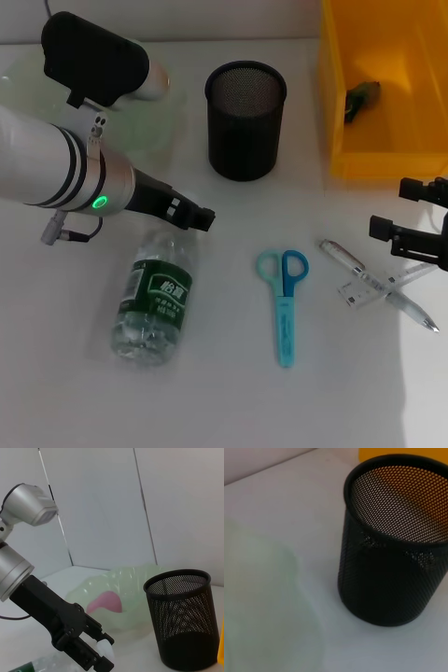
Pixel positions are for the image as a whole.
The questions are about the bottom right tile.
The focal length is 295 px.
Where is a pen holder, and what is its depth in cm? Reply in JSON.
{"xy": [408, 545], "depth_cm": 15.7}
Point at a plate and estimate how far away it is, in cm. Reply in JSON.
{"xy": [243, 607], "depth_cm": 23.6}
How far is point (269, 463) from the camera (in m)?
0.345
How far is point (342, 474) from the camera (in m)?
0.347
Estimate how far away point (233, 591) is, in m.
0.242
